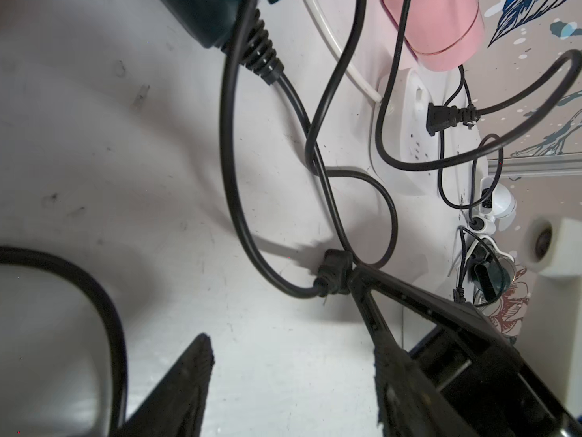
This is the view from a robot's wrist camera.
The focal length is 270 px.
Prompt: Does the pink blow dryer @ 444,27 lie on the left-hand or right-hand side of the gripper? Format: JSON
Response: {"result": "right"}

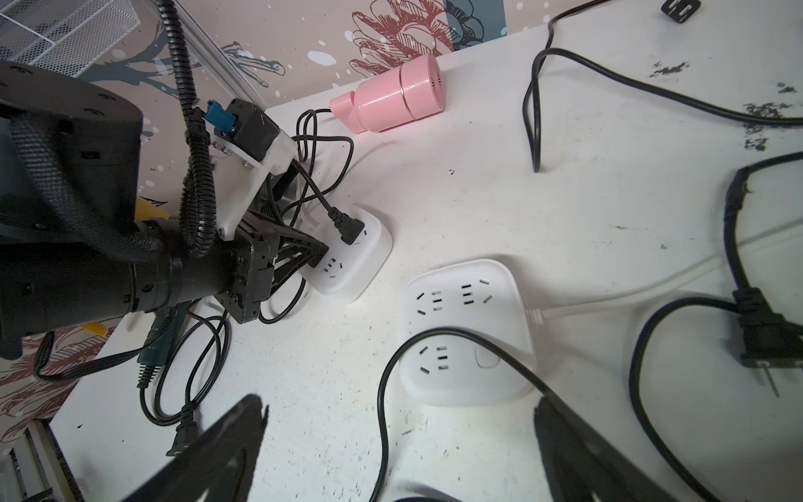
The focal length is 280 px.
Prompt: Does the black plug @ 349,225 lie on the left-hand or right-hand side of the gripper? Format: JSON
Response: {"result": "left"}

